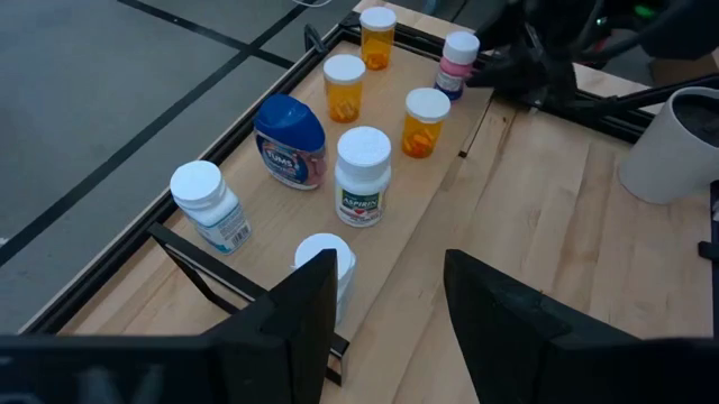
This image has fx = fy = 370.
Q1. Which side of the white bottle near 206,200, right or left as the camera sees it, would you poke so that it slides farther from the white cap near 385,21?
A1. right

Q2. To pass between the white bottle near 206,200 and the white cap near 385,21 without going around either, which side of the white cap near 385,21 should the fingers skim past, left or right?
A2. left

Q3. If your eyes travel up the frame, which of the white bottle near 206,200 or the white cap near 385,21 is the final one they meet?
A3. the white cap

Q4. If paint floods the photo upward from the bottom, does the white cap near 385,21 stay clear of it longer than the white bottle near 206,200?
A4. yes

